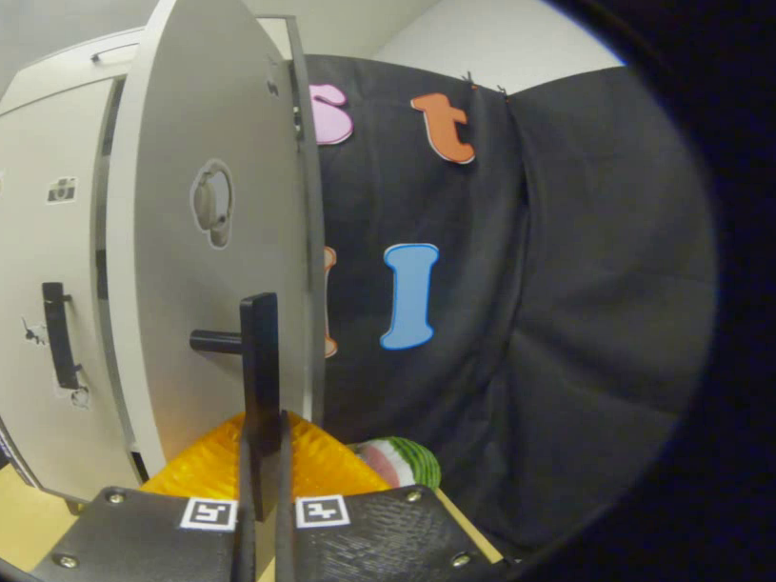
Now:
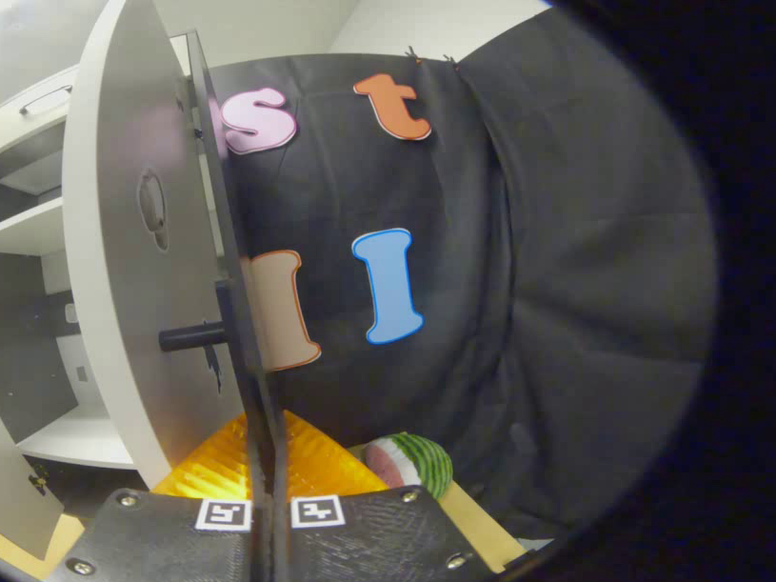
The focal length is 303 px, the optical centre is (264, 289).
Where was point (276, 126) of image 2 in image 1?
[333, 124]
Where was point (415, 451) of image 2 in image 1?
[411, 454]
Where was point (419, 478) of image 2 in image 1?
[414, 480]
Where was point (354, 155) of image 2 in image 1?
[402, 167]
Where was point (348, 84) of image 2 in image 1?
[406, 97]
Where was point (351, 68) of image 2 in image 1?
[412, 82]
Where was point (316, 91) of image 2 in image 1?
[376, 98]
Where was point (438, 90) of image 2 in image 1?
[487, 119]
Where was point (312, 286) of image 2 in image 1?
[340, 285]
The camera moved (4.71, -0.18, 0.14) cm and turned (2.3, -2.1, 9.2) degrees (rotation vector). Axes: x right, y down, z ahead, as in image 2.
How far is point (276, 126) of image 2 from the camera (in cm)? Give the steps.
Match in image 1: (333, 124)
Lens distortion: too large to triangulate
Depth by eye ≈ 33.6 cm
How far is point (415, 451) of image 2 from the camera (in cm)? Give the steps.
Match in image 1: (411, 454)
Lens distortion: too large to triangulate
Depth by eye ≈ 24.1 cm
